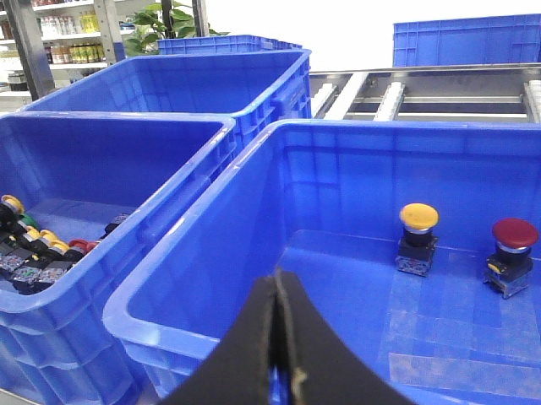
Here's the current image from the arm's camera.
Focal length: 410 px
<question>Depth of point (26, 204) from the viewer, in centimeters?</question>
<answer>69 cm, roughly.</answer>
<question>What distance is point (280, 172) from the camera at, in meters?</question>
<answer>Approximately 0.48 m.</answer>
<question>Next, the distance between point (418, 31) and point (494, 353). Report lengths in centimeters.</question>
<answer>About 89 cm.</answer>
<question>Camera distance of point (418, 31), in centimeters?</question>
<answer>Roughly 104 cm from the viewpoint.</answer>
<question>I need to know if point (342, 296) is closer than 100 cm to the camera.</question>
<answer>Yes.</answer>
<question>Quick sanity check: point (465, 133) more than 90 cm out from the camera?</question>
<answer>No.</answer>
